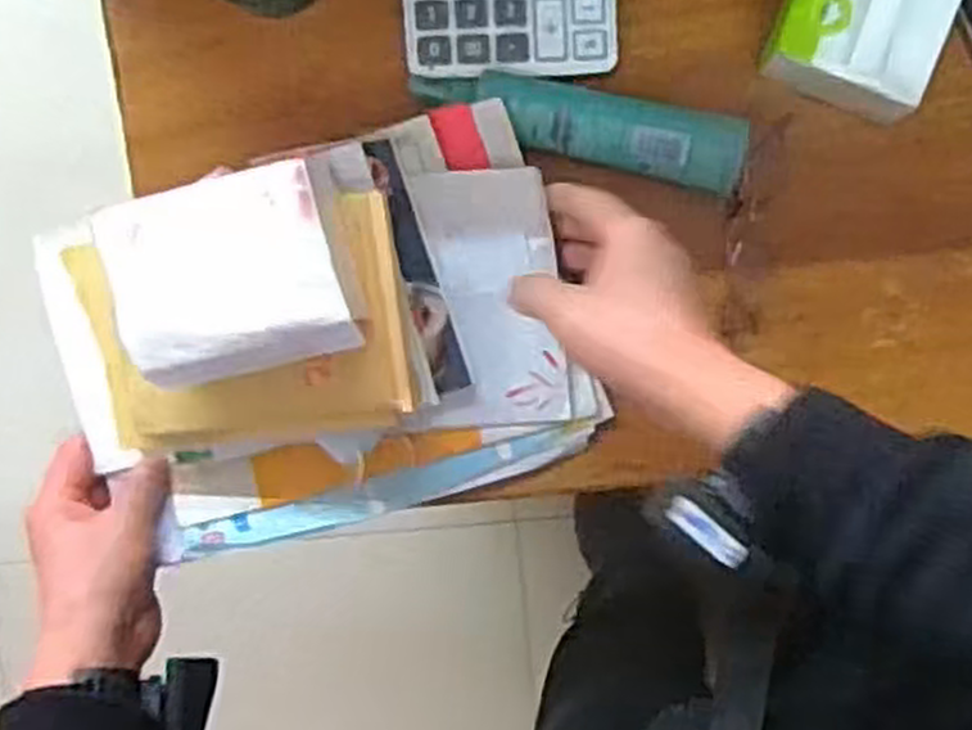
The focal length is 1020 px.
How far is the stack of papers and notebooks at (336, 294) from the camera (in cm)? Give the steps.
Edges: (73, 407), (555, 261)
True size ≈ 30.1 cm
Size in pixels = √((555 − 73)² + (407 − 261)²) = 504 px
Depth = focal length × true size / size in pixels = 1020 × 30.1 / 504 = 60.9 cm
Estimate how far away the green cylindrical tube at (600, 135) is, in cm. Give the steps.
Edges: (409, 79), (748, 163)
True size ≈ 21.5 cm
Size in pixels = √((748 − 409)² + (163 − 79)²) = 349 px
Depth = focal length × true size / size in pixels = 1020 × 21.5 / 349 = 62.8 cm
